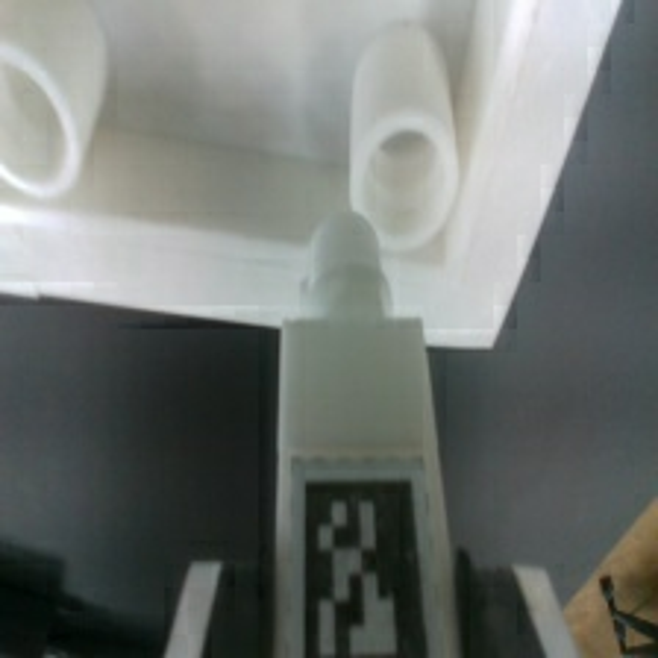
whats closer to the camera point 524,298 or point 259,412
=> In this photo, of point 524,298 and point 259,412, the one closer to the camera is point 524,298.
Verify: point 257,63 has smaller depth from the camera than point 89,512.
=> Yes
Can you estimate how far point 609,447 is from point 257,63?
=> The Euclidean distance from point 257,63 to point 609,447 measures 225 millimetres.
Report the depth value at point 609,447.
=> The range from the camera to point 609,447 is 259 millimetres.
